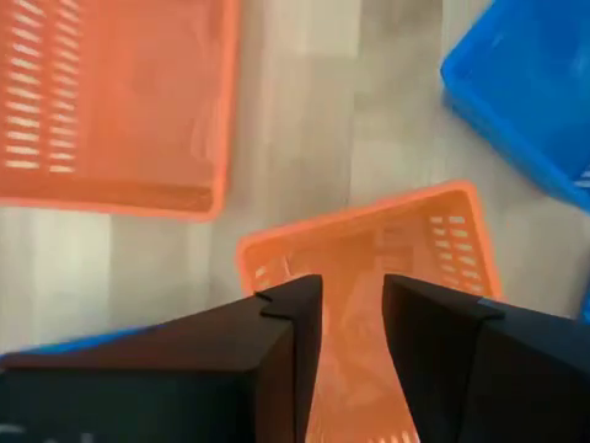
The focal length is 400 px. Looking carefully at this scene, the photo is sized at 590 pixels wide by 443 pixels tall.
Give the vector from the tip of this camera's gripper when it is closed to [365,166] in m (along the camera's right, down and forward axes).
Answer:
(0.027, -0.053, 0.131)

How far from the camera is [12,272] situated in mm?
261

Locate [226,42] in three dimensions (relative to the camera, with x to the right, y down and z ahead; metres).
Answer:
(-0.040, -0.105, 0.237)

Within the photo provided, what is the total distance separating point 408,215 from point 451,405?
7.04 inches

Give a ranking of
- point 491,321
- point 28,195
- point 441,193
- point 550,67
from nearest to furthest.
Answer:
1. point 491,321
2. point 441,193
3. point 28,195
4. point 550,67

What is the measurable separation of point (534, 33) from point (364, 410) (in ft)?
0.819

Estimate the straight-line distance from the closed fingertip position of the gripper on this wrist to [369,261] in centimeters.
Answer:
13.5

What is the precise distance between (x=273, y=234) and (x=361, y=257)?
73 millimetres

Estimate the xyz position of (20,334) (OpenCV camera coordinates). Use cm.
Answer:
(-17.5, 7.2, 26.2)

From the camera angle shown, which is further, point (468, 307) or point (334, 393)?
point (334, 393)

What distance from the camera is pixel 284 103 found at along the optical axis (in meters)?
0.244

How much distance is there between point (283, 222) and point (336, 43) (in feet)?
0.370

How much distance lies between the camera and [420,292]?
83mm

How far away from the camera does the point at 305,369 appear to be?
0.071 meters

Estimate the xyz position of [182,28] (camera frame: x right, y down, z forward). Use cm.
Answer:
(-6.8, -11.7, 24.5)

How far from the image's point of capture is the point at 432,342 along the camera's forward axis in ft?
0.239

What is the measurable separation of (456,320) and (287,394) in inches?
1.26

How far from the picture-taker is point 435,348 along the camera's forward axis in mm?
71

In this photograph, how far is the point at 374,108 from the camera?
0.784 feet

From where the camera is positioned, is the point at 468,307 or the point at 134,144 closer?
the point at 468,307

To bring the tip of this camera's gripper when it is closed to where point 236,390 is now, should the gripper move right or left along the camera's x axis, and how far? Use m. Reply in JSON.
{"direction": "left", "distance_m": 0.022}

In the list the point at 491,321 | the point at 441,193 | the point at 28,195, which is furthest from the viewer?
the point at 28,195

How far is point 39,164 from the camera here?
0.223 metres

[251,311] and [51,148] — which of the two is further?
[51,148]

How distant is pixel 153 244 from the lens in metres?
0.253

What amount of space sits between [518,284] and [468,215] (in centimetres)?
8.1

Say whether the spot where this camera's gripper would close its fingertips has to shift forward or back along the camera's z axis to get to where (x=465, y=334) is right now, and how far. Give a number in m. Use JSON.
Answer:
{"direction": "back", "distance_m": 0.045}
